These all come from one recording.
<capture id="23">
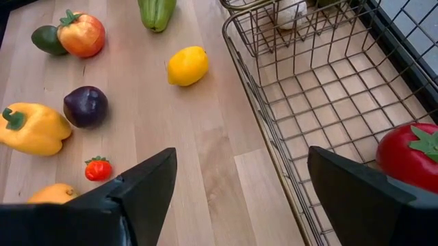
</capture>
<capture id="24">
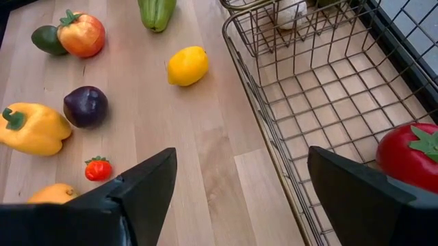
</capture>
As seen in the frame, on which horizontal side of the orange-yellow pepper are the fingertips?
Right
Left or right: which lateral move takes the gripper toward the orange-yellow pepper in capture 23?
Left
